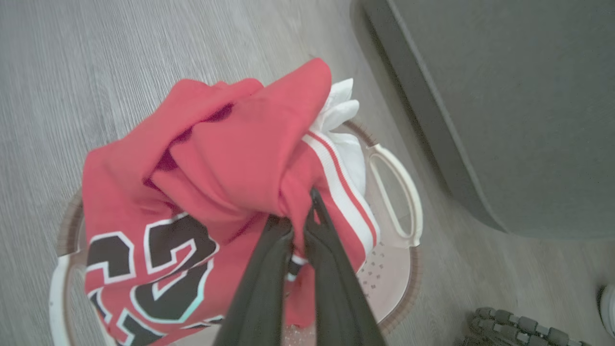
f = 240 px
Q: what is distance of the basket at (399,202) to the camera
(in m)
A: Roughly 0.437 meters from the viewpoint.
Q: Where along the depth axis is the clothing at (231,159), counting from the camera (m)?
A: 0.096 meters, roughly.
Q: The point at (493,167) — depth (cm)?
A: The camera is 31.2 centimeters from the point at (493,167).
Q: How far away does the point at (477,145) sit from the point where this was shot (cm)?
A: I'd estimate 32.0 centimeters.
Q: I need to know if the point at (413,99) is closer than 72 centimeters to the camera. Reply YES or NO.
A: YES
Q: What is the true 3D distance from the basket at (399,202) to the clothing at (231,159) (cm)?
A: Somewhere around 40.4 centimeters.
